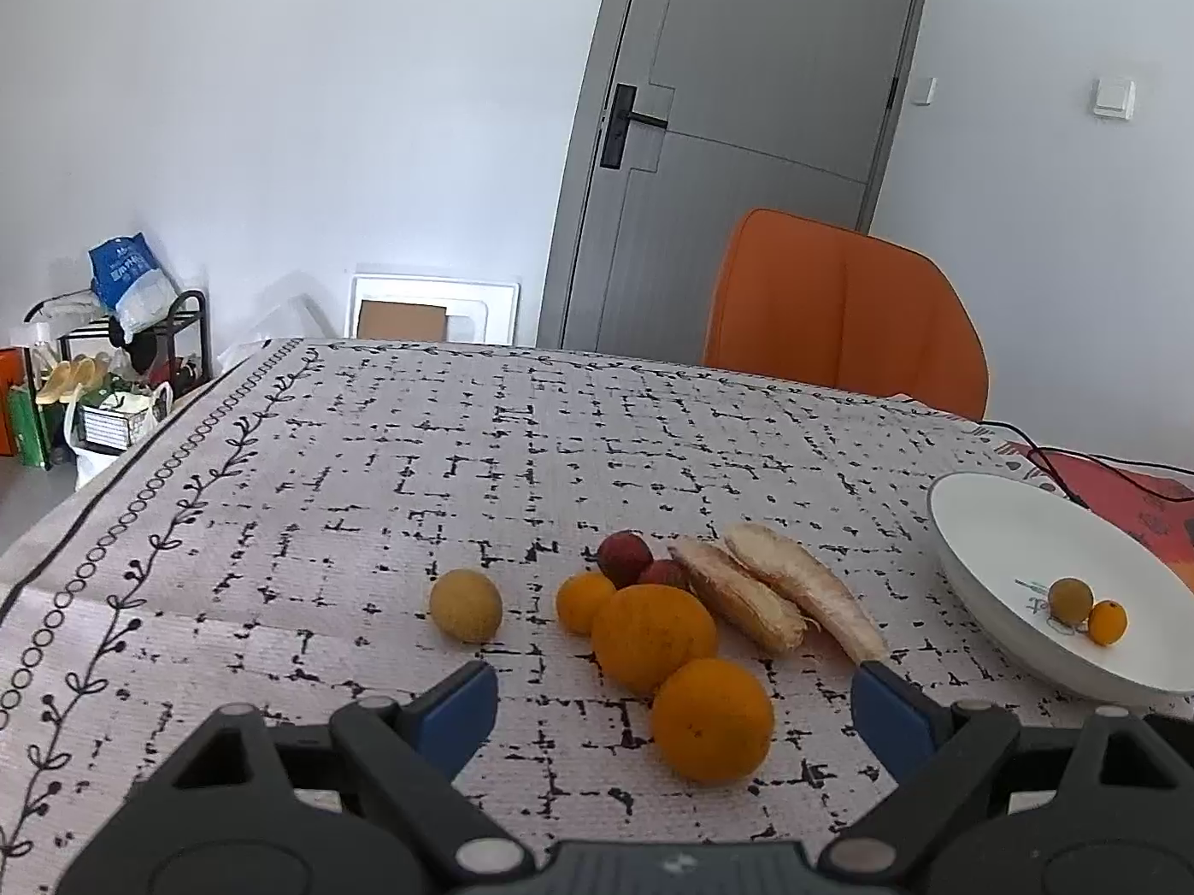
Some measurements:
> After trading the spots of the small orange at (x=1106, y=622) and the brownish longan, which way would the brownish longan have moved in the picture, left or right?
a. left b. right
b
> To keep a tool well away from the small orange at (x=1106, y=622), on which side of the brownish longan should it wait, left or right in the image?
a. right b. left
b
